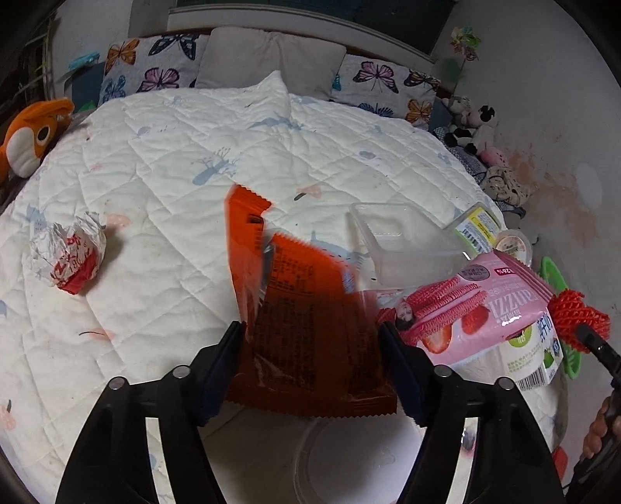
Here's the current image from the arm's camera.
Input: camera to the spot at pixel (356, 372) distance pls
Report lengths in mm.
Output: Estimated at 97 millimetres.
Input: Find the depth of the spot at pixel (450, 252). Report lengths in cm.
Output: About 14.5 centimetres.
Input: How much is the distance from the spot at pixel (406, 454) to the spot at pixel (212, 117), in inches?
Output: Looks like 15.8 inches.
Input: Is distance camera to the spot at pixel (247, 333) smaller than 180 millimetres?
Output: Yes.
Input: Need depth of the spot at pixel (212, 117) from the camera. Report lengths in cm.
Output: Close to 25.8 centimetres.
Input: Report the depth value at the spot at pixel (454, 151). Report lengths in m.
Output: Its depth is about 1.031 metres.
